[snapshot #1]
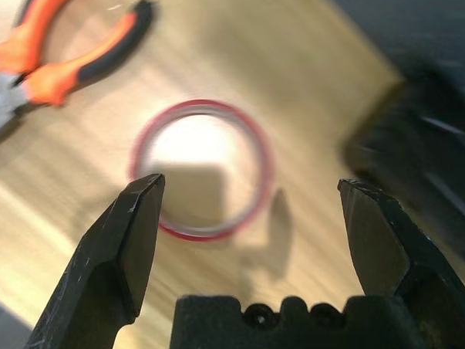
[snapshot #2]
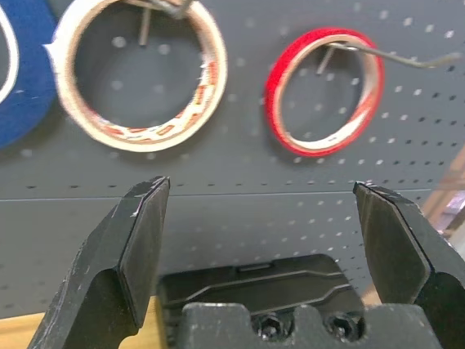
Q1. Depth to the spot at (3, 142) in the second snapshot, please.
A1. about 0.180 metres

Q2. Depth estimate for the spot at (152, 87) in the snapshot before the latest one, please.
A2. about 0.194 metres

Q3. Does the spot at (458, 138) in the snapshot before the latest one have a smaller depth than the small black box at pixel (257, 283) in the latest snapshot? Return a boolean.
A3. true

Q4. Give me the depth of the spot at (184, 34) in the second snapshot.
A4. about 0.188 metres

